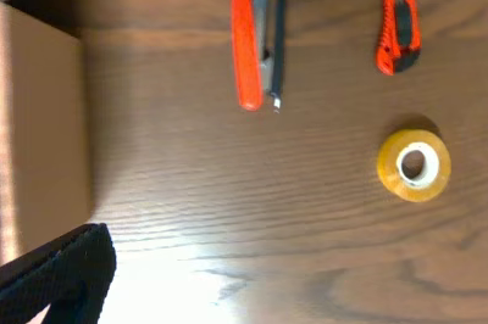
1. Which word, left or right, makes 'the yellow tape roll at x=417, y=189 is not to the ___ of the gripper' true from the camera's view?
Left.
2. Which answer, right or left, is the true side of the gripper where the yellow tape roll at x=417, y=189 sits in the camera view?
Right.
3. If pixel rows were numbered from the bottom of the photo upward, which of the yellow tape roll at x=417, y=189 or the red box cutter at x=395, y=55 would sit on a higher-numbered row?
The red box cutter.
